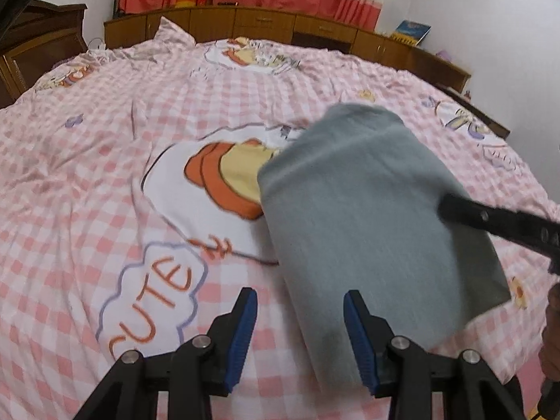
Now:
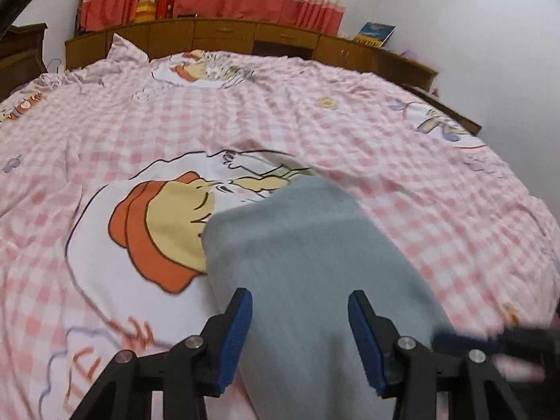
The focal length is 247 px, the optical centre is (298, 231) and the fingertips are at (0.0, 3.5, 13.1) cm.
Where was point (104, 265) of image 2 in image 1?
[182, 199]
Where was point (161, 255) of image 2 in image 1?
[235, 194]
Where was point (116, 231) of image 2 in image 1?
[193, 175]
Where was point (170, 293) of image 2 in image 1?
[248, 219]
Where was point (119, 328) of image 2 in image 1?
[199, 243]
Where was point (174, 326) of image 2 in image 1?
[251, 242]
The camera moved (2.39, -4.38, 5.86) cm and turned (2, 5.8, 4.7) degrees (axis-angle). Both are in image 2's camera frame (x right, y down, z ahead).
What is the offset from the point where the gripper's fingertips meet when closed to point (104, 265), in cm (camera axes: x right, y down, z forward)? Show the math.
In image 1: (182, 199)
Lens distortion: too large to triangulate
Estimated depth ~ 16.4 cm
Right of the camera ~ -16.9 cm
Down from the camera ~ 2.9 cm
From the fingertips = (right, down, depth) - fingertips = (-16.9, 2.9, 16.4) - (0.0, 3.5, 13.1) = (-16.9, -0.6, 3.3) cm
Would the fingertips close on that exact spot? no
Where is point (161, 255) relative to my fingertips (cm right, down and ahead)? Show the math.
In image 1: (235, 194)
Lens distortion: too large to triangulate
Estimated depth ~ 18.6 cm
Right of the camera ~ -11.7 cm
Down from the camera ~ 2.0 cm
From the fingertips = (right, down, depth) - fingertips = (-11.7, 2.0, 18.6) - (0.0, 3.5, 13.1) = (-11.7, -1.5, 5.5) cm
Would the fingertips close on that exact spot? no
